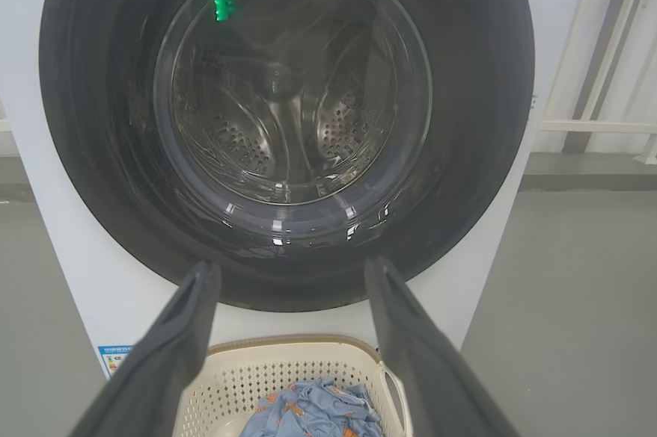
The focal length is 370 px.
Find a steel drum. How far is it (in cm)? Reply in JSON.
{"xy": [289, 113], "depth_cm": 43.8}
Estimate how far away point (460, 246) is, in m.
0.50
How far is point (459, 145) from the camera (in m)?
0.40
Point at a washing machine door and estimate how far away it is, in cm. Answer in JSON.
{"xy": [482, 93], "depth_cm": 36.6}
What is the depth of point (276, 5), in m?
0.36
